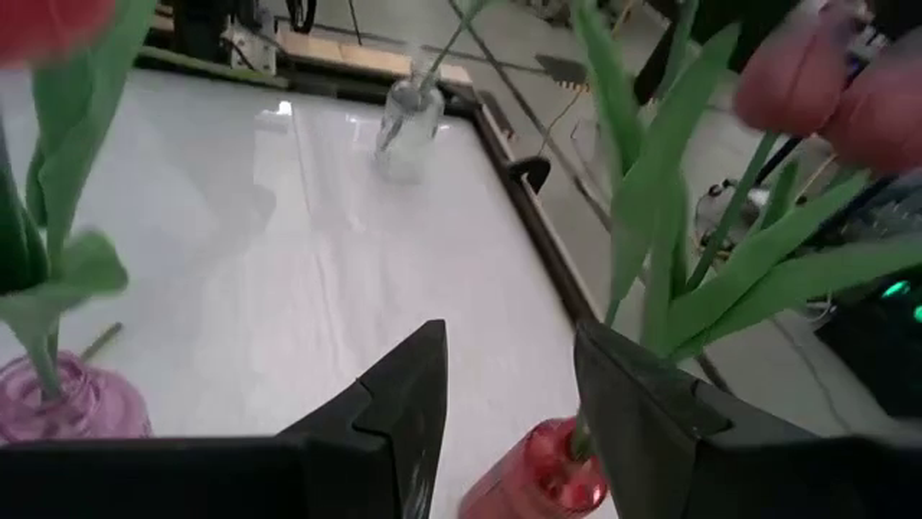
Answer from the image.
Moving sideways at a steady speed, the long leaf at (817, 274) would exit the picture slowest by heading which way, left or right? Left
Should the gripper head right in the camera's view if it wants to get sideways closer to the long leaf? Yes
